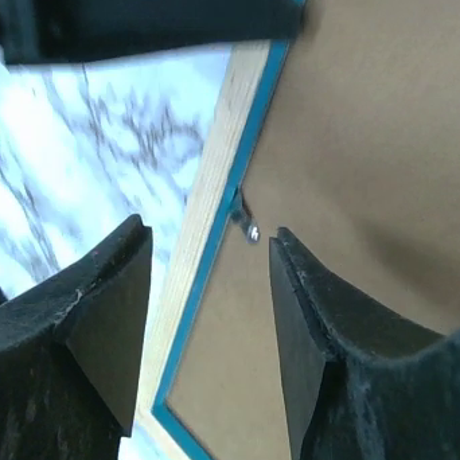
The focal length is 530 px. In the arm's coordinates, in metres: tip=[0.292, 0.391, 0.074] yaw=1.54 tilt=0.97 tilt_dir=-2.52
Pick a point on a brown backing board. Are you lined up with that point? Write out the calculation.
Brown backing board: at (456, 148)
Going straight down, the gripper lands at: (307, 209)
Gap right in the picture ~ 0.050 m
Gap up in the picture ~ 0.025 m
Picture right, in the arm's axes = (cos(yaw), sin(yaw)) = (cos(1.54), sin(1.54)) = (0.031, 1.000)
Picture up, in the arm's axes = (-sin(yaw), cos(yaw)) = (-1.000, 0.031)
Move = gap right * picture right + gap up * picture up = 0.050 * (0.031, 1.000) + 0.025 * (-1.000, 0.031) = (-0.023, 0.051) m
New position = tip + move = (0.292, 0.391) + (-0.023, 0.051) = (0.269, 0.442) m
Length of the move = sqrt((-0.023)**2 + 0.051**2) = 0.056 m
Lined up (within 0.02 m)? 0.056 >= 0.02, so no
